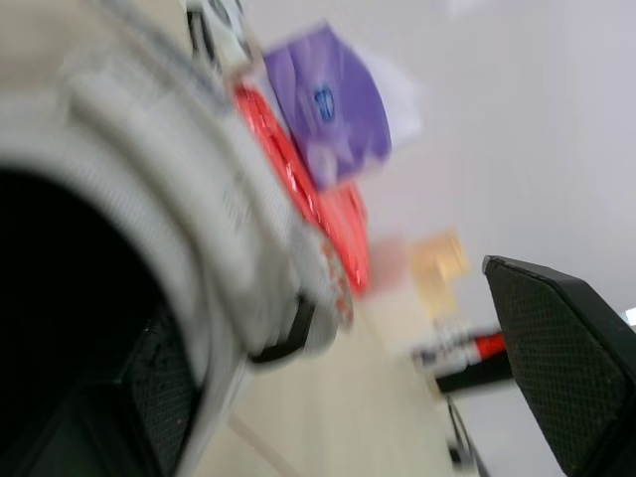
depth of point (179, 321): 7.3 cm.
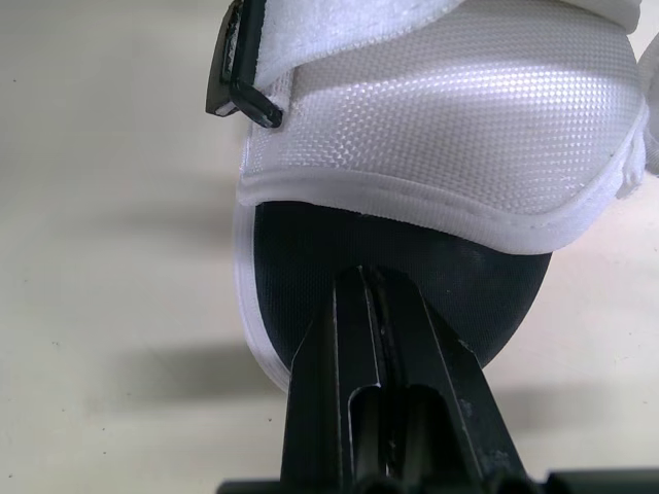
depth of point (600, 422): 13.7 cm.
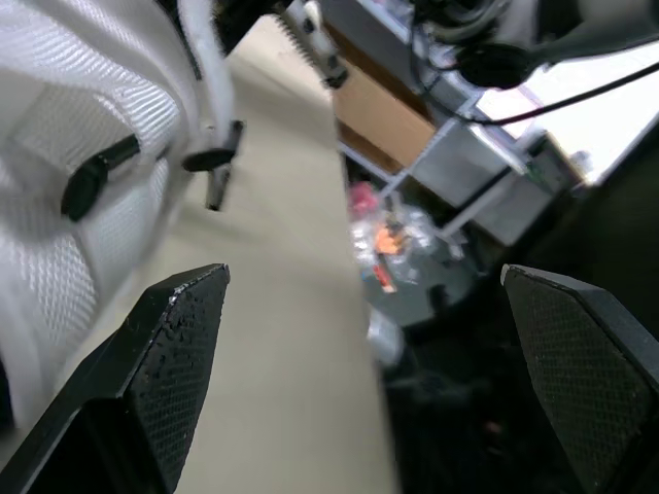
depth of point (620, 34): 25.9 cm.
